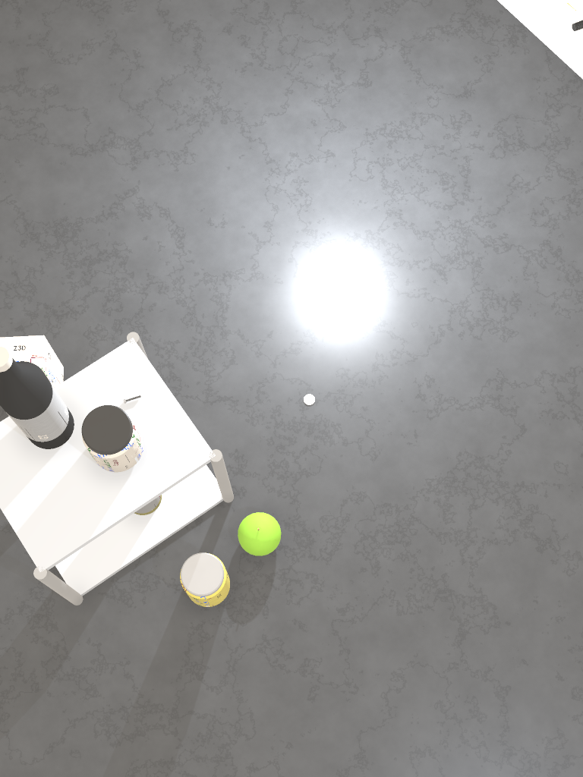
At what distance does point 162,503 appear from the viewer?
190.9 cm

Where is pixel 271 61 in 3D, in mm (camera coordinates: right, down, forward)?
(-42, -681, 2234)

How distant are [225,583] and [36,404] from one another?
1.581ft

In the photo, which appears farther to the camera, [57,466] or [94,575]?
[94,575]

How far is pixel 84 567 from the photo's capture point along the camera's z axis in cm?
187.3

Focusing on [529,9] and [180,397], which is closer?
[180,397]

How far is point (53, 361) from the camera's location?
6.322ft

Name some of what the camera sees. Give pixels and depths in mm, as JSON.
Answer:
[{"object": "bottle", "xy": [33, 403], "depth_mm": 1499}]

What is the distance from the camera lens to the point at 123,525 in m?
1.896

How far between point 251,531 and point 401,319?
50.9 cm

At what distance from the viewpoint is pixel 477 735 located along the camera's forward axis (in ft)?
5.845

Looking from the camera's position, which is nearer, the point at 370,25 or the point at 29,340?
the point at 29,340

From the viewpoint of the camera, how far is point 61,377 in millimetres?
1984

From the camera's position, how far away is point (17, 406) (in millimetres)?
1493

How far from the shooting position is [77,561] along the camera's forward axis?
73.86 inches

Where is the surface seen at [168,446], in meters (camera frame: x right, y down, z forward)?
(-0.191, 0.091, 1.675)

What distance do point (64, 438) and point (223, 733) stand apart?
1.861 ft

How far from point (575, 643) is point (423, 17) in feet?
4.300
